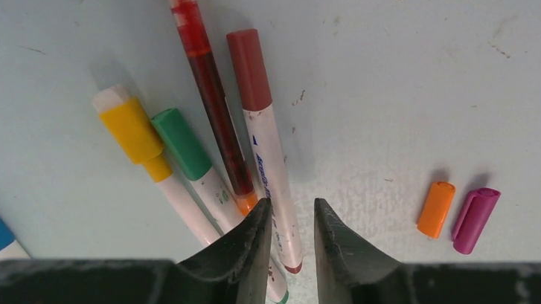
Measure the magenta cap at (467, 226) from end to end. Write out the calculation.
Actual size ≈ 4.1 cm
Edge pixels: (456, 249), (487, 188)
Size in the image = √((487 - 456)² + (249 - 188)²) = 68 px
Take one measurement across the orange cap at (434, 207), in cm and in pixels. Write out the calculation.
Actual size ≈ 1.2 cm
Edge pixels: (424, 204), (446, 212)
Size in the image = √((446 - 424)² + (212 - 204)²) = 23 px
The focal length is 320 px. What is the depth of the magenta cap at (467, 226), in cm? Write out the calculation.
Depth = focal length · actual size / size in the image = 320 · 4.1 / 68 = 19.3 cm
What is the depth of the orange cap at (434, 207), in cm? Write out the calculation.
Depth = focal length · actual size / size in the image = 320 · 1.2 / 23 = 16.7 cm
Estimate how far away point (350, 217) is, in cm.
17.5
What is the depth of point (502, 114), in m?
0.16
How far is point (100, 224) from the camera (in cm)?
15.1
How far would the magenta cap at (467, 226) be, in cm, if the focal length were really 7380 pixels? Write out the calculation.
Depth = focal length · actual size / size in the image = 7380 · 4.1 / 68 = 445.0 cm
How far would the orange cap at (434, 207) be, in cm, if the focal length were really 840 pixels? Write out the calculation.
Depth = focal length · actual size / size in the image = 840 · 1.2 / 23 = 43.8 cm
